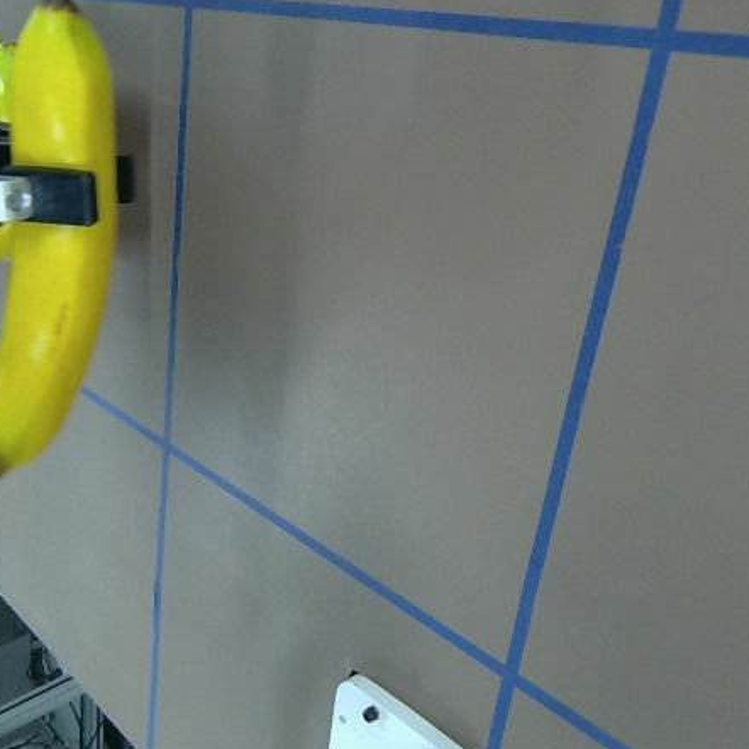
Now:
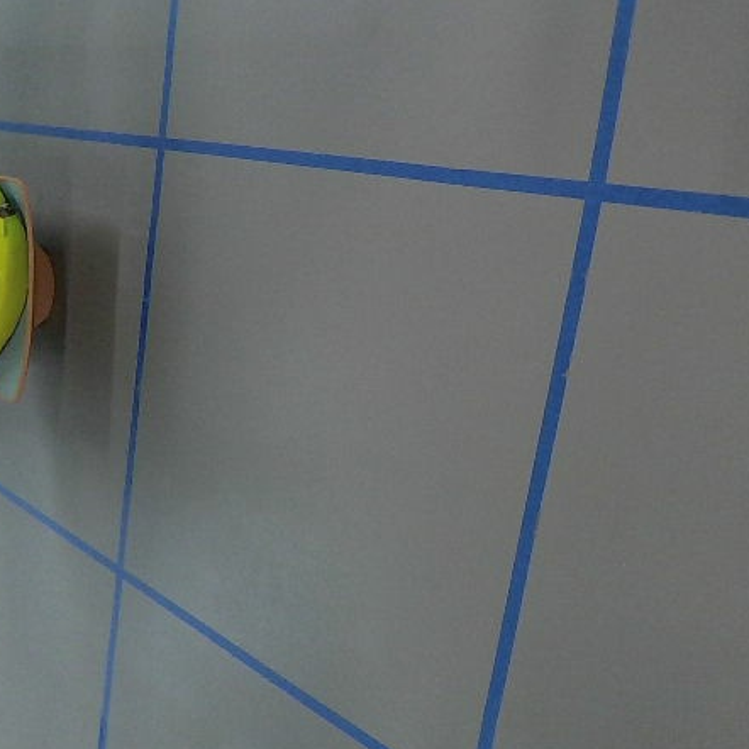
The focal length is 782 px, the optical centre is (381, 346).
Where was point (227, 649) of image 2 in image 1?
[272, 520]
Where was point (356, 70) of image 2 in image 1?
out of view
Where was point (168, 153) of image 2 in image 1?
[197, 11]
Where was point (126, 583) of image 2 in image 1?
[173, 457]
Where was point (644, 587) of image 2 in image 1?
[695, 466]
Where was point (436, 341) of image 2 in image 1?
[482, 212]
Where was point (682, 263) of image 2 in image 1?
out of view
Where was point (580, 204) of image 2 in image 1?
[646, 54]
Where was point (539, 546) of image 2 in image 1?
[586, 424]
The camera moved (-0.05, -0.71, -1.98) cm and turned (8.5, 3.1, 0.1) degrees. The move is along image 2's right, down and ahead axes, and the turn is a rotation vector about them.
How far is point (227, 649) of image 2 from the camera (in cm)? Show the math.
Same point in image 1: (272, 520)
Lens distortion: small
Corrected for the turn = (272, 520) rotated by (-8.5, -3.1, -0.1) degrees = (223, 649)
Parallax in x = 223 - 227 = -4 px, too small to triangulate
Estimated depth: about 65.3 cm
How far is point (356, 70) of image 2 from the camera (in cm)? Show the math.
Same point in image 1: out of view, so can't triangulate
Estimated depth: about 53.7 cm
